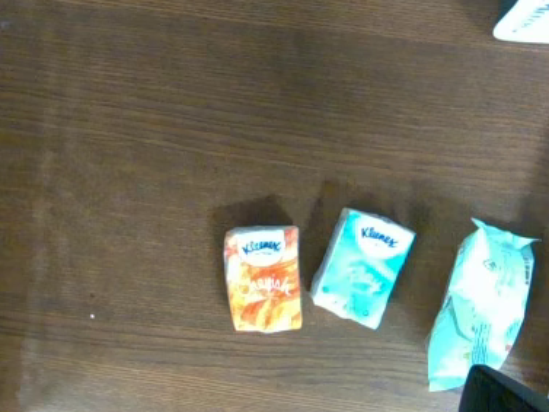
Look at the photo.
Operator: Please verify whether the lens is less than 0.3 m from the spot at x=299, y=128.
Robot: No.
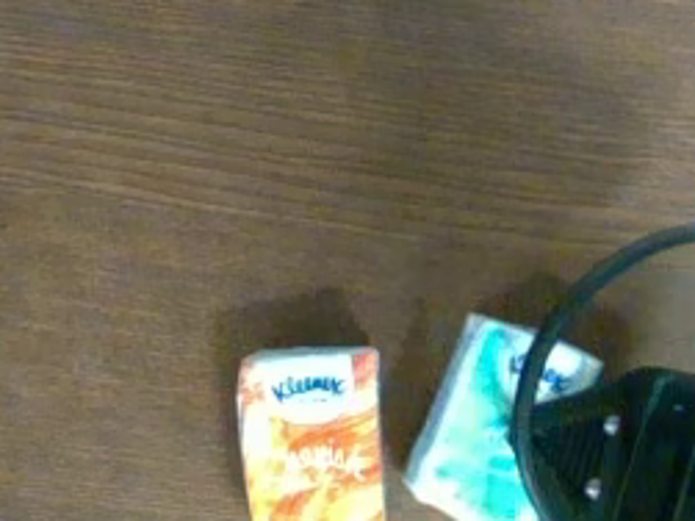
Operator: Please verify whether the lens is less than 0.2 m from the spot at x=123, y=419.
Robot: No.
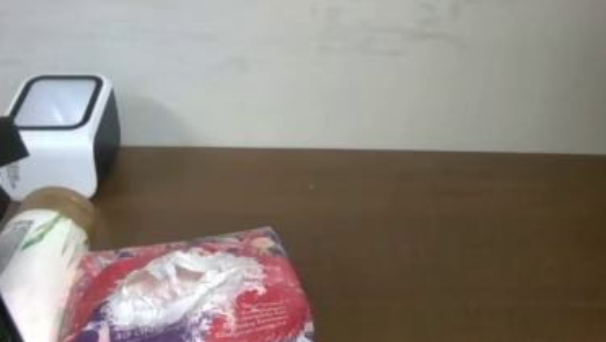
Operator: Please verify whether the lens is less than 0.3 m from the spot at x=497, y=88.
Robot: No.
